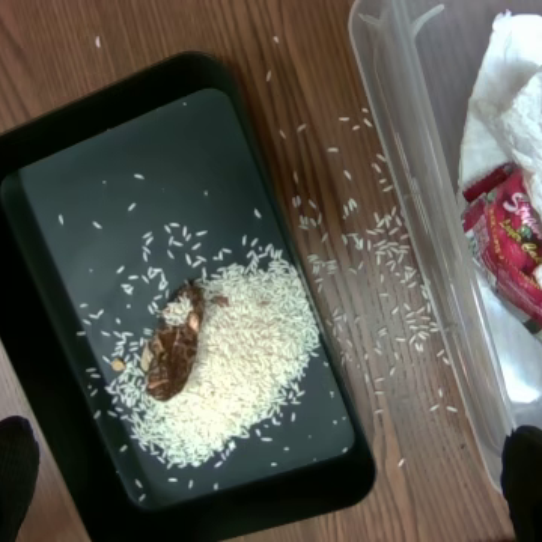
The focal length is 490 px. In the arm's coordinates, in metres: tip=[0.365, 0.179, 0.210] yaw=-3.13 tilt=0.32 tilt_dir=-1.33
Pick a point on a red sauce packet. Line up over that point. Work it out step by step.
Red sauce packet: pixel (503, 228)
Going straight down, the gripper lands at: (298, 279)
Offset right in the picture ~ 0.110 m
Offset up in the picture ~ 0.034 m
Picture right, in the arm's axes = (cos(yaw), sin(yaw)) = (cos(-3.13), sin(-3.13)) = (-1.000, -0.012)
Picture up, in the arm's axes = (-sin(yaw), cos(yaw)) = (0.012, -1.000)
Move = offset right * picture right + offset up * picture up = 0.110 * (-1.000, -0.012) + 0.034 * (0.012, -1.000) = (-0.110, -0.035) m
New position = tip + move = (0.365, 0.179) + (-0.110, -0.035) = (0.255, 0.144) m
Distance to move = sqrt((-0.110)**2 + (-0.035)**2) = 0.115 m
Lined up before moving (within 0.02 m)? 0.115 >= 0.02, so no
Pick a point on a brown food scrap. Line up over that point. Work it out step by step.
Brown food scrap: pixel (172, 347)
Going straight down, the gripper lands at: (298, 279)
Offset right in the picture ~ -0.074 m
Offset up in the picture ~ -0.040 m
Picture right, in the arm's axes = (cos(yaw), sin(yaw)) = (cos(-3.13), sin(-3.13)) = (-1.000, -0.012)
Picture up, in the arm's axes = (-sin(yaw), cos(yaw)) = (0.012, -1.000)
Move = offset right * picture right + offset up * picture up = -0.074 * (-1.000, -0.012) + (-0.040) * (0.012, -1.000) = (0.074, 0.041) m
New position = tip + move = (0.365, 0.179) + (0.074, 0.041) = (0.439, 0.220) m
Distance to move = sqrt(0.074**2 + 0.041**2) = 0.085 m
Lined up before moving (within 0.02 m)? 0.085 >= 0.02, so no
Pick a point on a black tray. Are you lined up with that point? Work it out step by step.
Black tray: pixel (158, 128)
Going straight down, the gripper lands at: (298, 279)
Offset right in the picture ~ -0.086 m
Offset up in the picture ~ 0.091 m
Picture right, in the arm's axes = (cos(yaw), sin(yaw)) = (cos(-3.13), sin(-3.13)) = (-1.000, -0.012)
Picture up, in the arm's axes = (-sin(yaw), cos(yaw)) = (0.012, -1.000)
Move = offset right * picture right + offset up * picture up = -0.086 * (-1.000, -0.012) + 0.091 * (0.012, -1.000) = (0.087, -0.090) m
New position = tip + move = (0.365, 0.179) + (0.087, -0.090) = (0.452, 0.089) m
Distance to move = sqrt(0.087**2 + (-0.090)**2) = 0.125 m
Lined up (within 0.02 m)? 0.125 >= 0.02, so no
